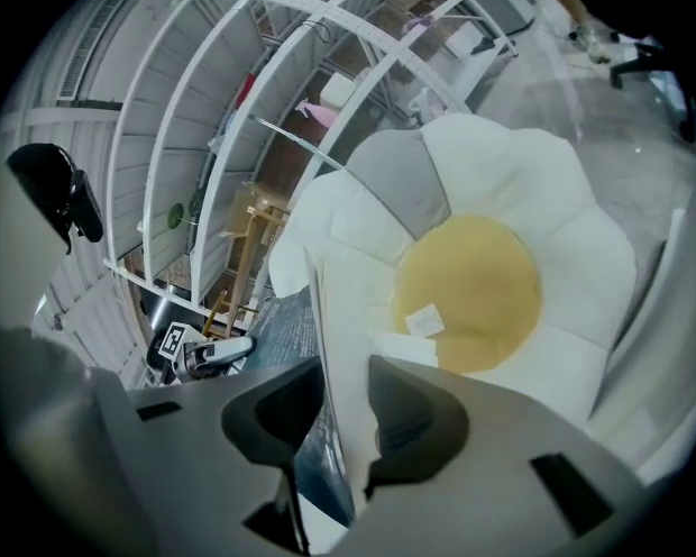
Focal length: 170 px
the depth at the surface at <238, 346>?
Approx. 20.1 centimeters.
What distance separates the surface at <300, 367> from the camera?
Approx. 8.1 centimeters.
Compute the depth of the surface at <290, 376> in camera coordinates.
Approx. 7.1 centimeters.
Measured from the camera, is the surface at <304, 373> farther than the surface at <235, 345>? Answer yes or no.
No.
